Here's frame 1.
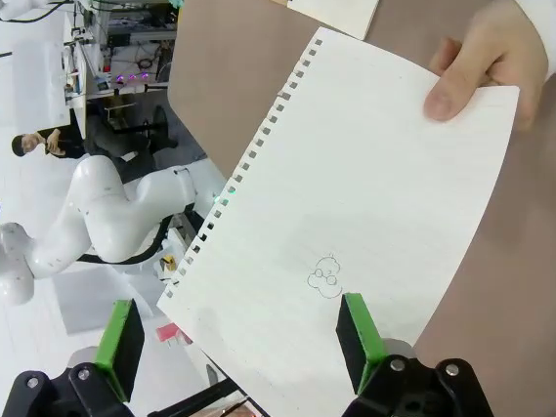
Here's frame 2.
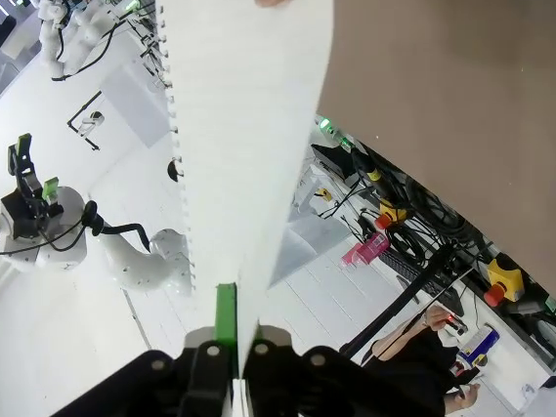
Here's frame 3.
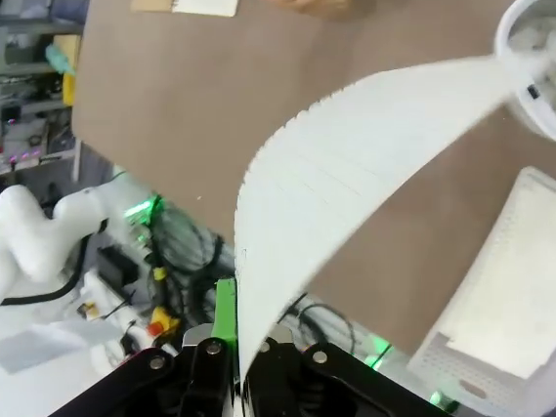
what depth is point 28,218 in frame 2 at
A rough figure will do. About 471 millimeters
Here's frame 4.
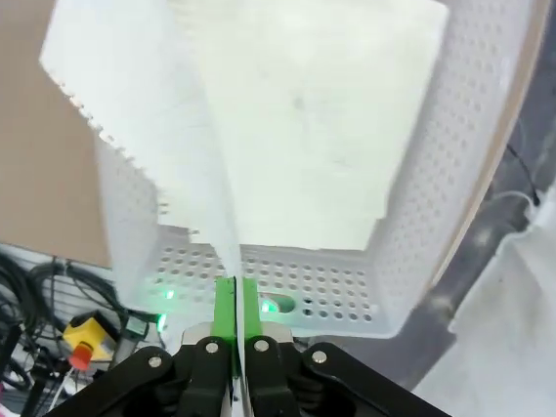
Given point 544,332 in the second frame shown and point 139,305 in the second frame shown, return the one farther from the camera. Point 139,305 in the second frame shown
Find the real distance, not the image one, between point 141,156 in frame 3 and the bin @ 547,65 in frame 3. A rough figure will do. About 694 millimeters
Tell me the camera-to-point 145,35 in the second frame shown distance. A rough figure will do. About 2188 millimeters
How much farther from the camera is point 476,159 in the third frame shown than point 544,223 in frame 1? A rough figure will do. 117 millimeters
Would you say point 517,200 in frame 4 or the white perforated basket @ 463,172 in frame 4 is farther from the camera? Point 517,200 in frame 4
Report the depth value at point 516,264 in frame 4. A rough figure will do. About 1213 millimeters
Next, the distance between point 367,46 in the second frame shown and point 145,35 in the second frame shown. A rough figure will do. About 2358 millimeters
